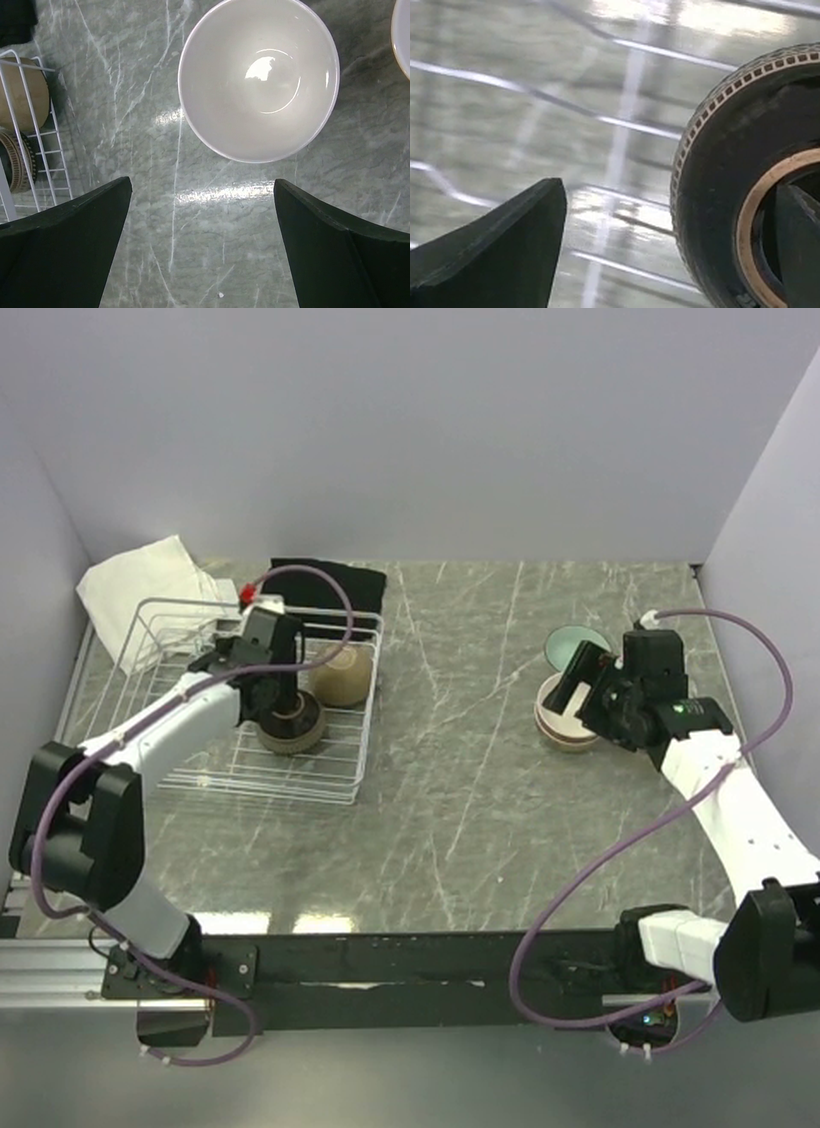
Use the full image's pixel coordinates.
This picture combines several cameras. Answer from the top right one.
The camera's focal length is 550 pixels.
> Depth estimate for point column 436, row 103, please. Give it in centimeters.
About 27.7 cm from the camera.
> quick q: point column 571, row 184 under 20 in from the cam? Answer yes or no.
yes
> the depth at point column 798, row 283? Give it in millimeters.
Estimated at 117 mm.
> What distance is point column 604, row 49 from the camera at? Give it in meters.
Roughly 0.245 m from the viewpoint.
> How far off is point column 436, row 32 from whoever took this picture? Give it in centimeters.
27.0 cm.
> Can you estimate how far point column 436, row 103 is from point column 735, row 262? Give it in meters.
It comes to 0.179 m.
